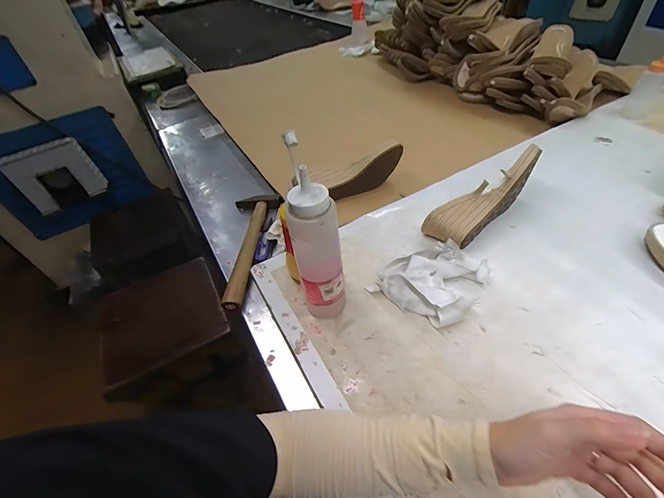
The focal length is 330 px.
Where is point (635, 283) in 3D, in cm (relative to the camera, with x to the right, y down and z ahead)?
(42.0, 4.7, 46.1)

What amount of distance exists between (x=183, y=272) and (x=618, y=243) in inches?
37.32

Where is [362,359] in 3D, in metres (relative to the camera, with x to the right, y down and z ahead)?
(0.038, 0.141, 0.424)

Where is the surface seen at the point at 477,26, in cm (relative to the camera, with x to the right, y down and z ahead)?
(38.3, -58.7, 87.7)

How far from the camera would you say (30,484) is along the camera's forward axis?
0.467ft

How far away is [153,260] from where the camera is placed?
1162mm

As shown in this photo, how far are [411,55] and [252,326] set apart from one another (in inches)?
41.13

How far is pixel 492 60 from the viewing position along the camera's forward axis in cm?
85.5

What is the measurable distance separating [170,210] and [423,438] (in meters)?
1.366

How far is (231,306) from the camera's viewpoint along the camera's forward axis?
0.513 meters

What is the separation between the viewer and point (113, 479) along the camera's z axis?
0.161 meters

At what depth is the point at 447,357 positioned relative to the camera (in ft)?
1.356

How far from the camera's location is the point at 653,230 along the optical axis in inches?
18.91

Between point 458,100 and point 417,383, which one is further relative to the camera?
point 458,100

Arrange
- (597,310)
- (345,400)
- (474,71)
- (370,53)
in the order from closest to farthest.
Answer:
(345,400) → (597,310) → (474,71) → (370,53)

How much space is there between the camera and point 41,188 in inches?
45.63

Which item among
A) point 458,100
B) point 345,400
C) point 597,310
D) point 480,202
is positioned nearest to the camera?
point 345,400

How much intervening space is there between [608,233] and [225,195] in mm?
724

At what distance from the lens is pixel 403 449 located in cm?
28.4

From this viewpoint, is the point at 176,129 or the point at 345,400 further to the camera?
the point at 176,129

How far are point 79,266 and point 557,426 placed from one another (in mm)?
1434

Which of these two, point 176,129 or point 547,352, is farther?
point 176,129

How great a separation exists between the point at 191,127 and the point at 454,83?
2.649 feet
